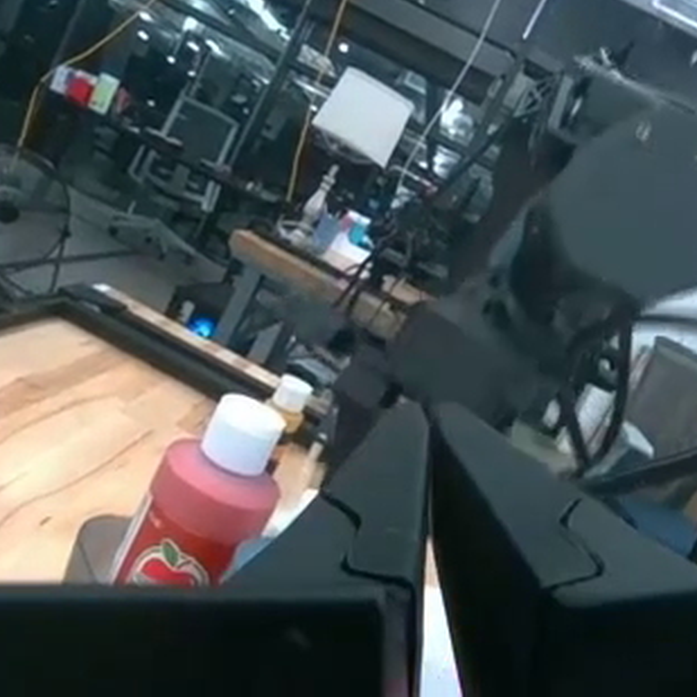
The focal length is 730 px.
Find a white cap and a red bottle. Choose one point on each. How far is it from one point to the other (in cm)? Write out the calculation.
White cap: at (244, 425), depth ≈ 27.7 cm
Red bottle: at (204, 513), depth ≈ 26.2 cm
Offset across the image ≈ 3.2 cm
Depth offset = 27.7 - 26.2 = 1.5 cm
Straight-line distance = √(offset across the image² + depth offset²) = √(3.2² + 1.5²) = 3.5 cm
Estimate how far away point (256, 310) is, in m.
2.17
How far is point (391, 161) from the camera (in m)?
2.13
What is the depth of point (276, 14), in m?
3.83
